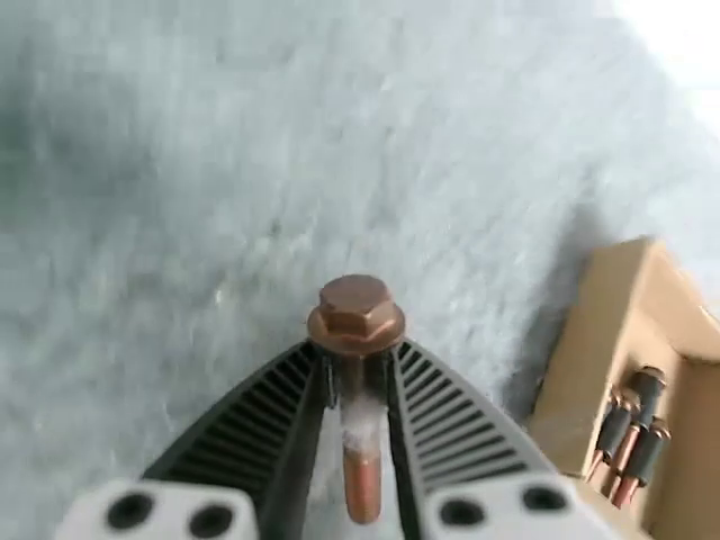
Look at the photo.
The copper hex-head bolt at 357,318 — depth? Reply in plain English.
=> 10.8 cm.
The point at 77,174 — depth? Reply in plain English.
=> 17.2 cm.
The point at 556,429 — depth? Reply in plain English.
=> 26.0 cm.
The point at 461,179 — depth? Reply in plain English.
=> 27.8 cm.
The point at 263,293 — depth? Reply in plain English.
=> 20.8 cm.
The point at 342,47 — depth? Reply in plain English.
=> 23.7 cm.
Tell me the distance between the camera and the point at 164,20. Reply in plain English.
=> Somewhere near 19.1 cm.
What is the distance between the camera and the point at 0,212? Reply in plain English.
=> About 16.0 cm.
